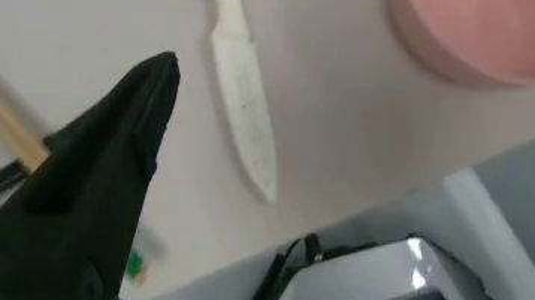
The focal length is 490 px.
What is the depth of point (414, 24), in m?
0.295
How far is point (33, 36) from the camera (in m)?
0.296
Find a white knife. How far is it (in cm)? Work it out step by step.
Location: (233, 44)
Opposite edges: (215, 60), (255, 52)
Size in the image = √((255 - 215)² + (60 - 52)²) = 41 px
Actual size ≈ 2.7 cm
Distance = focal length · actual size / size in the image = 490 · 2.7 / 41 = 32.3 cm
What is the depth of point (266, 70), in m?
0.325
